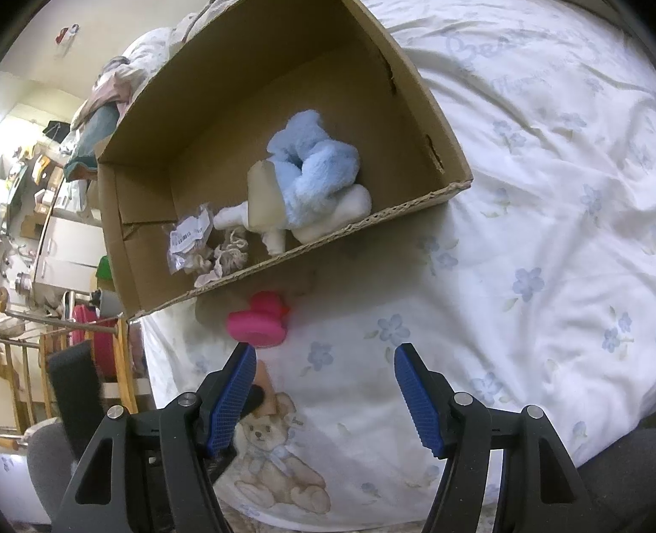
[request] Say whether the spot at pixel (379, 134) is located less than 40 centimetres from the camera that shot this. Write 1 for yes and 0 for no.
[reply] 1
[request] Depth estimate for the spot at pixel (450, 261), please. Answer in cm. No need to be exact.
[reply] Its depth is about 16 centimetres.
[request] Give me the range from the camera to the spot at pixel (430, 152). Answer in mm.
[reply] Its depth is about 143 millimetres.
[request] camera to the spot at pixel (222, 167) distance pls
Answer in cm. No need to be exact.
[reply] Its depth is about 24 centimetres.
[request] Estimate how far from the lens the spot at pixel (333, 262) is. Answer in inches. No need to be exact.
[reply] I'd estimate 8 inches.
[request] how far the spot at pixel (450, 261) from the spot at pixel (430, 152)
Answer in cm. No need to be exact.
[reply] That's roughly 7 centimetres.
